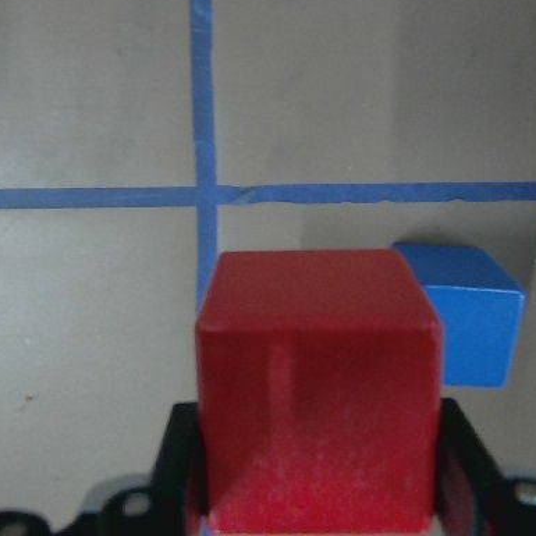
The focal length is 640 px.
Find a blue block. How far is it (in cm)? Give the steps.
Pixel: (464, 306)
Opposite edges: (449, 245), (502, 386)
Span in pixels = sqrt((502 - 449)**2 + (386 - 245)**2) = 151 px
True span ~ 7.0 cm
Depth = focal length * true span / span in pixels = 640 * 7.0 / 151 = 29.7 cm
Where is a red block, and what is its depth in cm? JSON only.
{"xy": [318, 390], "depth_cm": 12.9}
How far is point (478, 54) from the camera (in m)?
0.296
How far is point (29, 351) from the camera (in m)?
0.329
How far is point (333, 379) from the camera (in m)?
0.128
